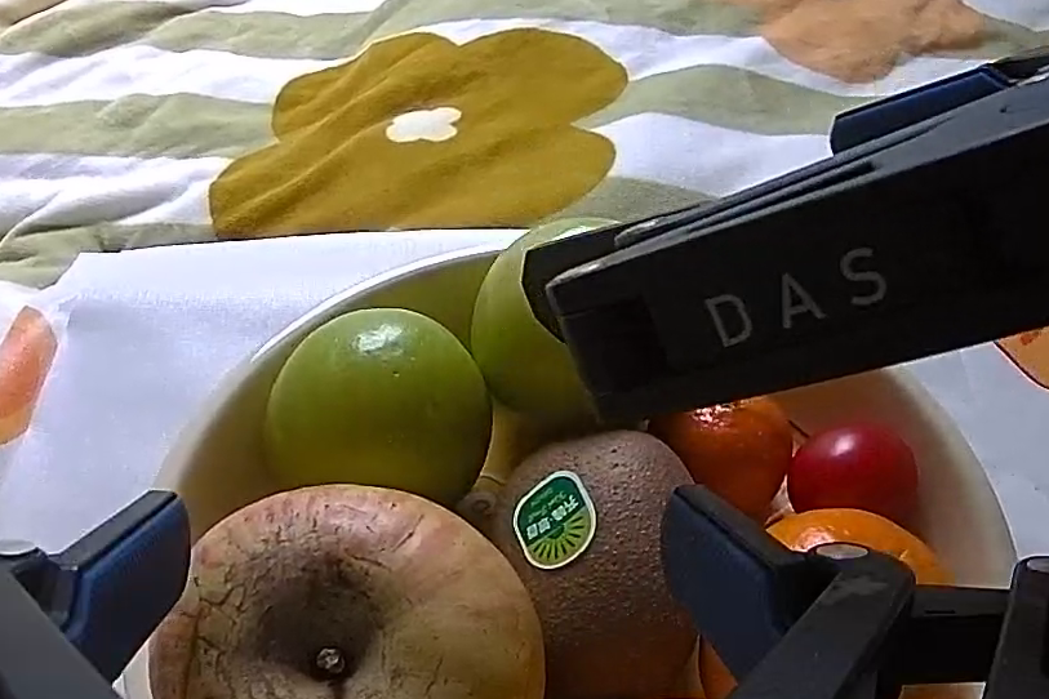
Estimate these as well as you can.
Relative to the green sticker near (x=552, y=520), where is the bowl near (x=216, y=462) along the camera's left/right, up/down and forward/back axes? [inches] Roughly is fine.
left 3 inches / up 0 inches / forward 1 inch
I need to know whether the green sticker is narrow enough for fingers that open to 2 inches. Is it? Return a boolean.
true
